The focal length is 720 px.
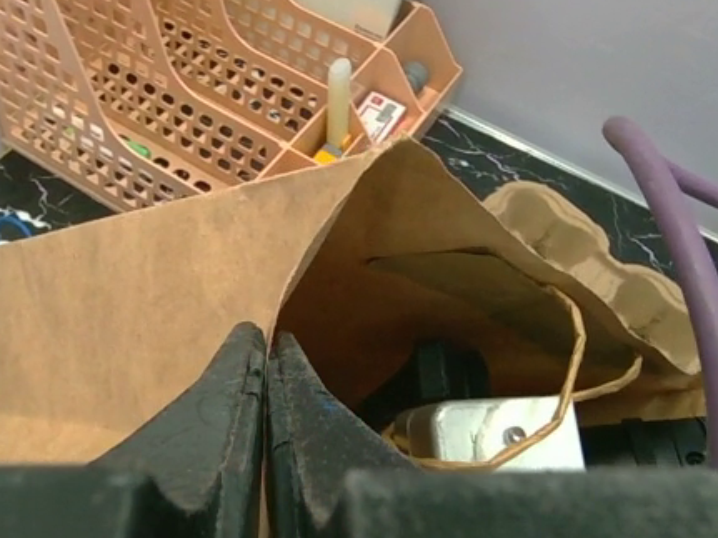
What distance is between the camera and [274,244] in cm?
14.8

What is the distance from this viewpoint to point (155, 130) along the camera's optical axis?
2.165 ft

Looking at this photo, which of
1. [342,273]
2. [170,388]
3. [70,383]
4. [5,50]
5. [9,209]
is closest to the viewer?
[170,388]

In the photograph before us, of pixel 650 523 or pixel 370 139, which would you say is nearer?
pixel 650 523

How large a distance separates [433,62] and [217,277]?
2.075 feet

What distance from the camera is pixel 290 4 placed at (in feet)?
2.261

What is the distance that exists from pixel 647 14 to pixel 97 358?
61.0 cm

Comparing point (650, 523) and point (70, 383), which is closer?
point (650, 523)

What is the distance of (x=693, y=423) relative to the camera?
10.17 inches

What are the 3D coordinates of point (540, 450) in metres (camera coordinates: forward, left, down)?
(0.195, -0.047, 0.047)

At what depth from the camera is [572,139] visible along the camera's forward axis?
30.01 inches

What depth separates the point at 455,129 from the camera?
2.464 feet

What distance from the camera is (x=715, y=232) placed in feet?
2.433

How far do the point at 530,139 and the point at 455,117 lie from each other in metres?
0.082

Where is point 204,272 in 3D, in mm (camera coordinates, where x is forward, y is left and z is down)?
(159, 35, 1)

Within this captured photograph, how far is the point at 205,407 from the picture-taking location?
0.096 metres

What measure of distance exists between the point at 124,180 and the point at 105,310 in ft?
1.450

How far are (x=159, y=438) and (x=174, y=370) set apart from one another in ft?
0.267

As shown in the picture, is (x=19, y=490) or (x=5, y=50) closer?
(x=19, y=490)

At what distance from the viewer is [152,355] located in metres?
0.170

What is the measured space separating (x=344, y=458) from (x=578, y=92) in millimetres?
710

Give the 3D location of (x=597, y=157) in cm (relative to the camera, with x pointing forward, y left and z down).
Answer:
(75.6, -23.8, -11.3)

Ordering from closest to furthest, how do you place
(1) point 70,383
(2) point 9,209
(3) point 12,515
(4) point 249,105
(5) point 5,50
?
(3) point 12,515, (1) point 70,383, (5) point 5,50, (2) point 9,209, (4) point 249,105
